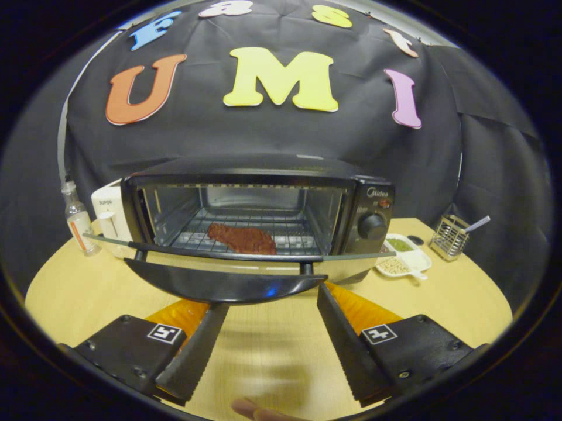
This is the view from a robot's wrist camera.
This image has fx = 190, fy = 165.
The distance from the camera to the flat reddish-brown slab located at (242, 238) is 274 mm.
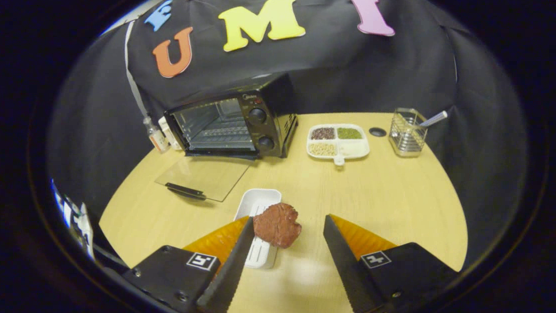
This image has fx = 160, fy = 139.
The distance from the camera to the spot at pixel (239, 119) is 551 mm.
